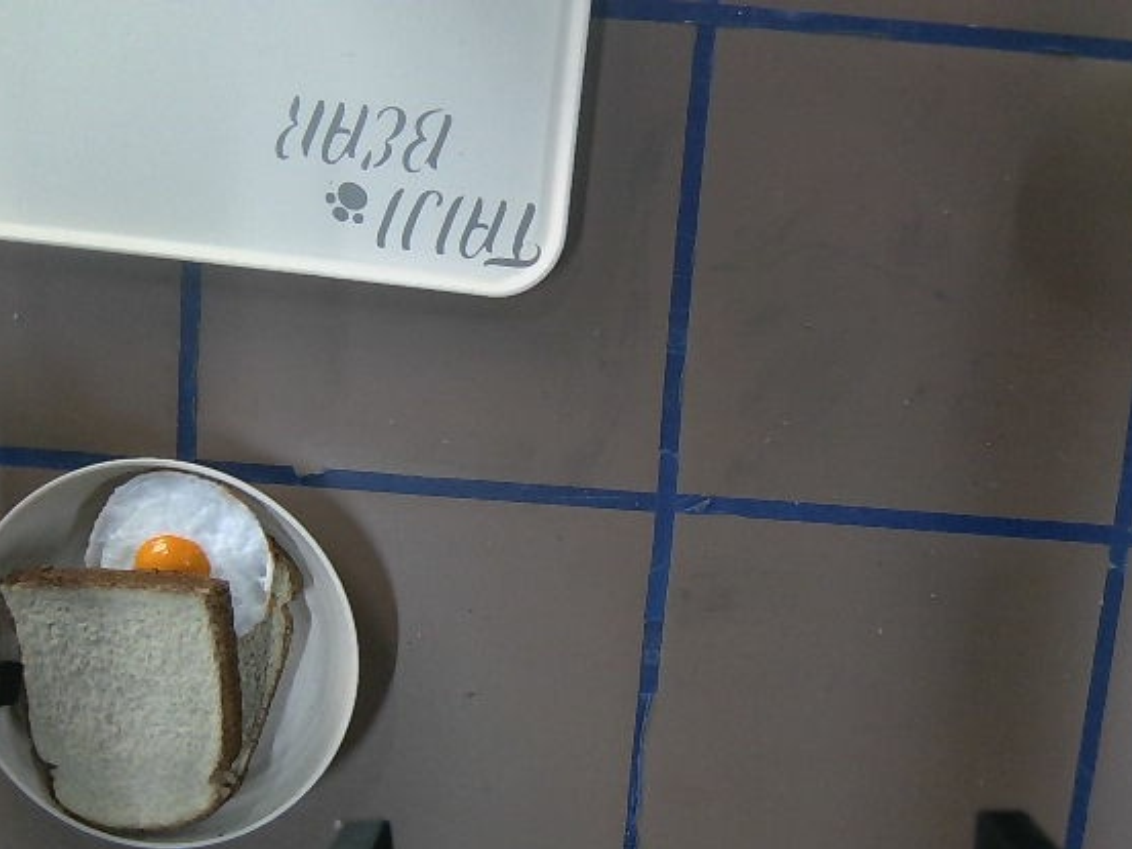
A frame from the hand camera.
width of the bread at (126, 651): 0.110 metres.
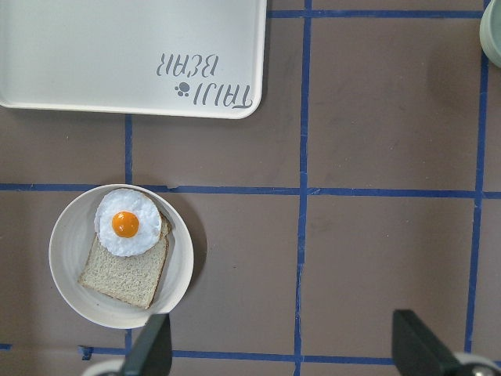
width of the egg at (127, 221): 0.092 metres.
